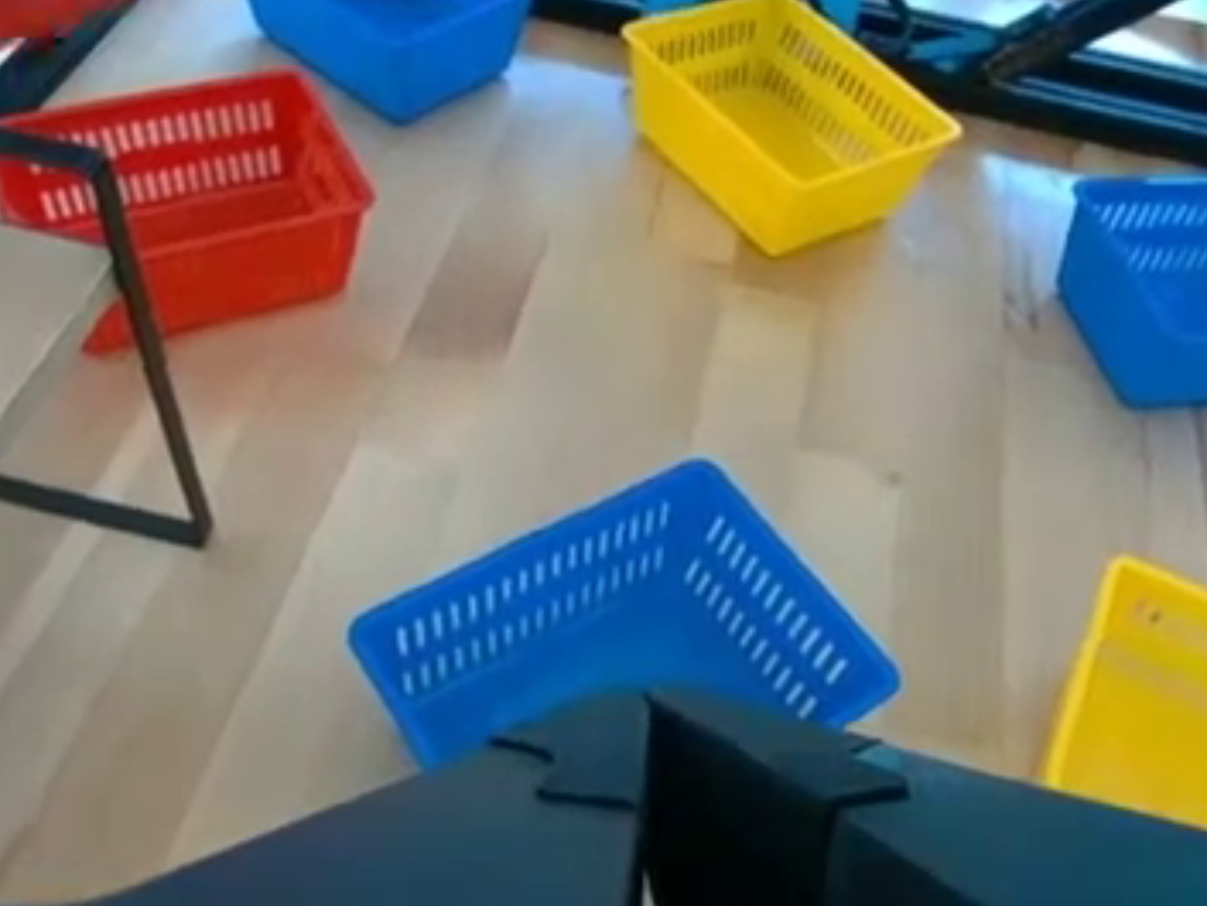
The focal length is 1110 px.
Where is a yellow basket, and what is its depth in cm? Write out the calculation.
Pixel: (798, 131)
Opposite edges: (679, 14), (886, 213)
Size in the image = sqrt((886 - 679)^2 + (213 - 14)^2) = 287 px
True size: about 16.2 cm
Depth = focal length * true size / size in the image = 1110 * 16.2 / 287 = 62.7 cm
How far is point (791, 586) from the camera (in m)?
0.402
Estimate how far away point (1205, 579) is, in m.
0.487
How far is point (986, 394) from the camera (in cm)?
54.2
